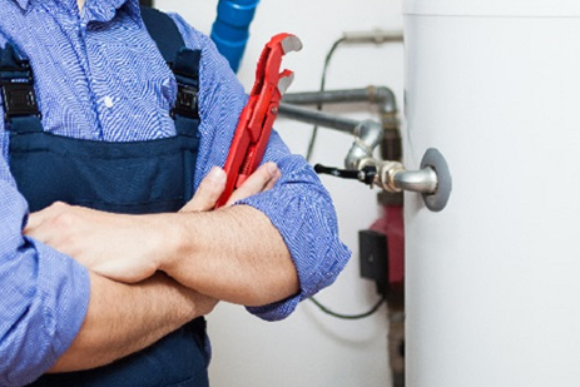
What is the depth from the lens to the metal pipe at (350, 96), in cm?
193.0
